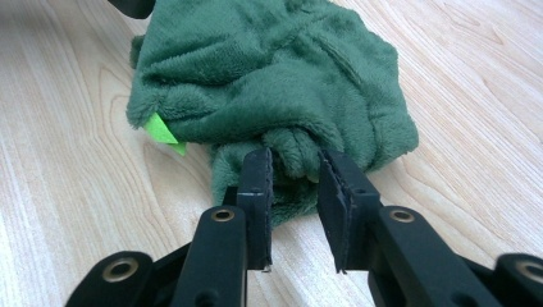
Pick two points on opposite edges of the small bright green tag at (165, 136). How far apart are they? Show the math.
Physical span ≈ 2.2 cm
Edges: (149, 120), (183, 154)
Span in pixels = sqrt((183 - 149)^2 + (154 - 120)^2) = 48 px
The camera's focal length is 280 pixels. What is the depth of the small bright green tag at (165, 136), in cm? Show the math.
Depth = focal length * physical span / span in pixels = 280 * 2.2 / 48 = 12.8 cm
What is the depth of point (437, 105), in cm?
19.4
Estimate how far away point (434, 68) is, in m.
0.211
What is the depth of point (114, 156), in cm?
15.8
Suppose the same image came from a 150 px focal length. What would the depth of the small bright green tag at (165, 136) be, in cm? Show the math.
Depth = focal length * physical span / span in pixels = 150 * 2.2 / 48 = 6.9 cm
